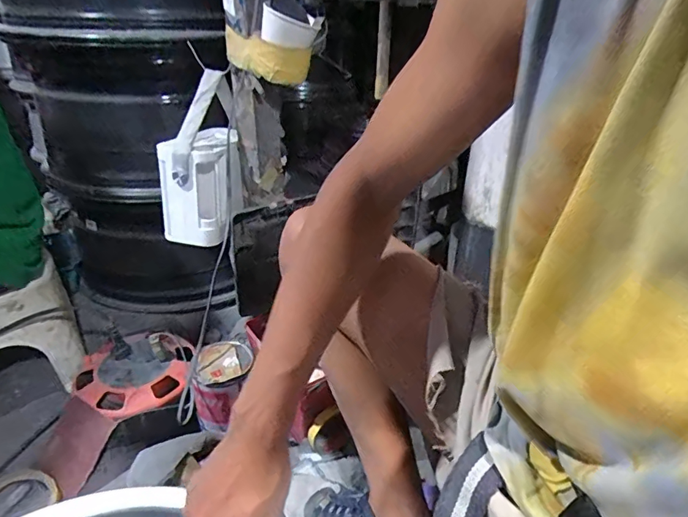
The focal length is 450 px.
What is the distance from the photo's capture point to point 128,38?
0.700m

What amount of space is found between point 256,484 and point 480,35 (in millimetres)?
357

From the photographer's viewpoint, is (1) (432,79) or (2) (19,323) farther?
(2) (19,323)

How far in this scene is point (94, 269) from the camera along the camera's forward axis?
1.056 meters

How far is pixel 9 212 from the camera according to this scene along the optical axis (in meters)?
0.653

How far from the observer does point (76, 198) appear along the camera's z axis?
0.935 m

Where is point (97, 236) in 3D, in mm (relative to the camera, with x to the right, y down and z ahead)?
(-539, -49, 993)

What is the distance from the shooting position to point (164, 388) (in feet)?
2.447

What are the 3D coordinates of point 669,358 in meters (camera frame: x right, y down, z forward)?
(0.138, 0.042, 0.192)

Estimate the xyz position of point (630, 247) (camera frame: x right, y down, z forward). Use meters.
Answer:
(0.124, -0.005, 0.196)

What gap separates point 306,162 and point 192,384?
1.077 meters

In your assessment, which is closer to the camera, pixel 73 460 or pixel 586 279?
pixel 586 279

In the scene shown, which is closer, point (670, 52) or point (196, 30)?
point (670, 52)

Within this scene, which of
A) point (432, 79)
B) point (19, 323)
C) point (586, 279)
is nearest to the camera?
point (586, 279)

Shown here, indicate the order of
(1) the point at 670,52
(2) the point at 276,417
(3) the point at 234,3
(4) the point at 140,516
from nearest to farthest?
(1) the point at 670,52
(2) the point at 276,417
(4) the point at 140,516
(3) the point at 234,3

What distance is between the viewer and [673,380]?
7.67 inches

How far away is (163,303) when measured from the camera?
1054 millimetres

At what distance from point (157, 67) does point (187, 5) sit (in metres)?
0.117

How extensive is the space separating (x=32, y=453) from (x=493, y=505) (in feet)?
2.266

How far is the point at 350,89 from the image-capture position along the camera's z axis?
1.651 m

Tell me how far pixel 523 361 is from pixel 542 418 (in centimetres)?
4.4

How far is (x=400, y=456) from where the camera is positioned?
0.541 m

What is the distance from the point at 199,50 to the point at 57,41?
0.217 metres
